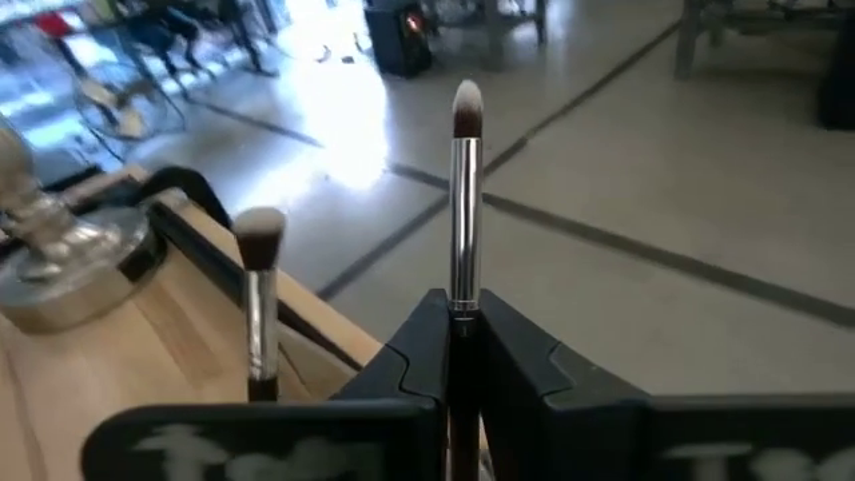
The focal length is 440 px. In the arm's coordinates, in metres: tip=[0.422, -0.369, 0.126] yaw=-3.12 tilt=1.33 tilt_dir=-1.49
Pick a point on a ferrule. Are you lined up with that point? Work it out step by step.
Ferrule: at (465, 241)
Spot straight below the gripper: (467, 310)
Gap right in the picture ≈ 0.004 m
Gap up in the picture ≈ 0.000 m
Picture right, in the arm's axes = (cos(yaw), sin(yaw)) = (cos(-3.12), sin(-3.12)) = (-1.000, -0.022)
Picture up, in the arm's axes = (-sin(yaw), cos(yaw)) = (0.022, -1.000)
Move = gap right × picture right + gap up × picture up = 0.004 × (-1.000, -0.022) + 0.000 × (0.022, -1.000) = (-0.004, 0.000) m
Target = tip + move = (0.422, -0.369) + (-0.004, 0.000) = (0.418, -0.369) m
Distance to move = √((-0.004)² + 0.000²) = 0.004 m
Lined up (within 0.02 m)? 0.004 < 0.02, so yes
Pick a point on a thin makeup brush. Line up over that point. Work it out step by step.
Thin makeup brush: at (465, 214)
Spot straight below the gripper: (467, 310)
Gap right in the picture ≈ 0.005 m
Gap up in the picture ≈ 0.003 m
Picture right, in the arm's axes = (cos(yaw), sin(yaw)) = (cos(-3.12), sin(-3.12)) = (-1.000, -0.022)
Picture up, in the arm's axes = (-sin(yaw), cos(yaw)) = (0.022, -1.000)
Move = gap right × picture right + gap up × picture up = 0.005 × (-1.000, -0.022) + 0.003 × (0.022, -1.000) = (-0.005, -0.003) m
Target = tip + move = (0.422, -0.369) + (-0.005, -0.003) = (0.417, -0.372) m
Distance to move = √((-0.005)² + (-0.003)²) = 0.006 m
Lined up before the move (within 0.02 m)? 0.006 < 0.02, so yes
